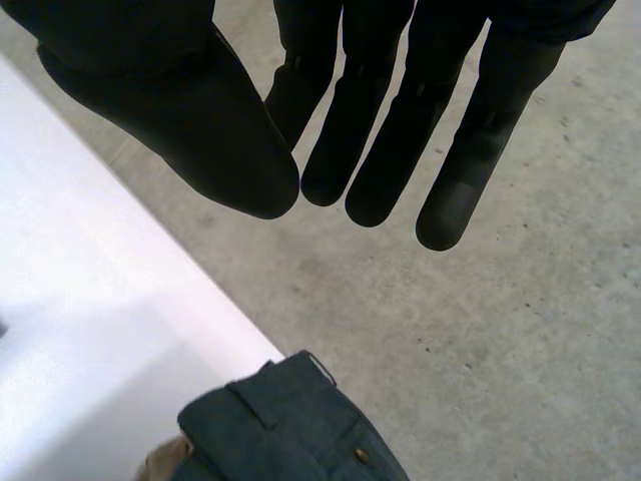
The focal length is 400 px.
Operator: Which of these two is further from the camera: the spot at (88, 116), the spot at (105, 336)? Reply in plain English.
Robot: My answer is the spot at (88, 116).
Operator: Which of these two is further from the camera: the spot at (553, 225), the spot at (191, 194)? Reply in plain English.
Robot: My answer is the spot at (191, 194).
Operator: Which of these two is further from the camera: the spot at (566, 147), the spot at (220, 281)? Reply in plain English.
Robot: My answer is the spot at (220, 281).
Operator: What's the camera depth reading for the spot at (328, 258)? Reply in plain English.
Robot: Somewhere near 69cm.
